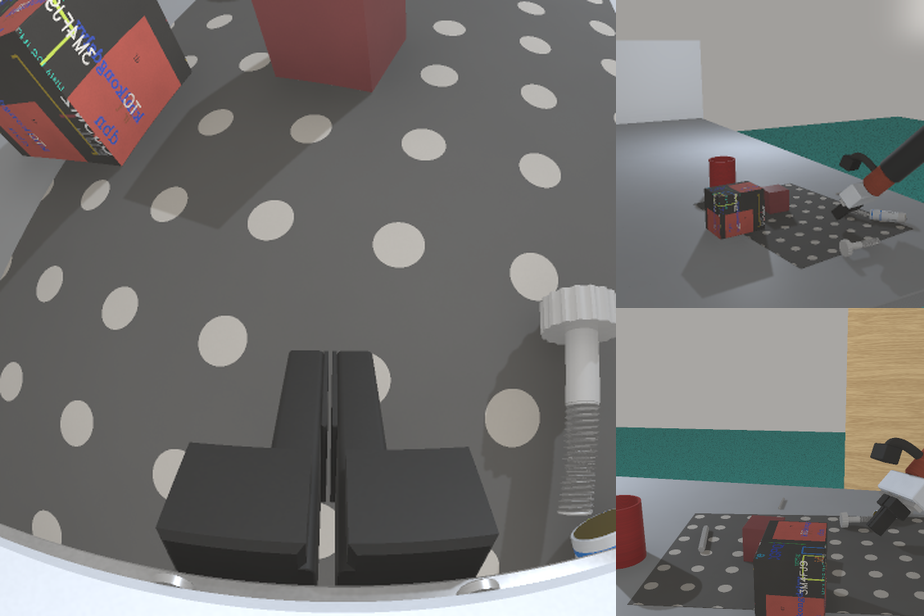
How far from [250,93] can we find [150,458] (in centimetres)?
15.6

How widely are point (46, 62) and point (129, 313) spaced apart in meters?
0.101

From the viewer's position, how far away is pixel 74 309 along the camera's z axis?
14.5 centimetres

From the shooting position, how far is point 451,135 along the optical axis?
0.140m

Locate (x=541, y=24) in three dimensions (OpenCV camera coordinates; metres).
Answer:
(0.126, -0.156, 0.161)

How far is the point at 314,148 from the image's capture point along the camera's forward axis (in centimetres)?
14.9

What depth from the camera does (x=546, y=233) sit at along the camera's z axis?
0.392ft

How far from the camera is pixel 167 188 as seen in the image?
15.7cm

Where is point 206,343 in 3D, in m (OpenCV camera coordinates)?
(-0.033, 0.011, 0.128)

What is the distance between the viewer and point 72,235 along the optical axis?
160 mm

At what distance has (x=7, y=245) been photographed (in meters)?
0.171

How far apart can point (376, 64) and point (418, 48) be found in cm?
3.7

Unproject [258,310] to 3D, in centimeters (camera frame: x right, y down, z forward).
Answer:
(-1.6, 0.1, 12.9)

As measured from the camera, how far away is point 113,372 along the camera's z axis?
131 mm

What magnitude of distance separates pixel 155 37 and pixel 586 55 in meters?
0.212

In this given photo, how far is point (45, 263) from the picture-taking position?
15.8 cm

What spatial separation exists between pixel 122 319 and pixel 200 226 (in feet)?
0.145
